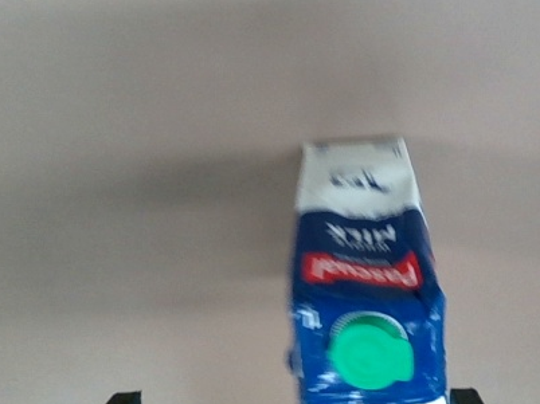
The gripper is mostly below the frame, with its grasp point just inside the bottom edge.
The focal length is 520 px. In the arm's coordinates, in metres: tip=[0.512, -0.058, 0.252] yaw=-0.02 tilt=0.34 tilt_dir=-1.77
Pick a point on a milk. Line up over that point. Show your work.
Milk: at (370, 316)
Where the gripper would land: (331, 155)
Offset right in the picture ≈ 0.024 m
Offset up in the picture ≈ -0.021 m
Picture right, in the arm's axes = (cos(yaw), sin(yaw)) = (cos(-0.02), sin(-0.02)) = (1.000, -0.020)
Picture up, in the arm's axes = (-sin(yaw), cos(yaw)) = (0.020, 1.000)
Move = offset right × picture right + offset up × picture up = 0.024 × (1.000, -0.020) + (-0.021) × (0.020, 1.000) = (0.024, -0.021) m
New position = tip + move = (0.512, -0.058) + (0.024, -0.021) = (0.536, -0.079) m
Length of the move = √(0.024² + (-0.021)²) = 0.032 m
Already lined up (within 0.02 m)? 0.032 ≥ 0.02, so no
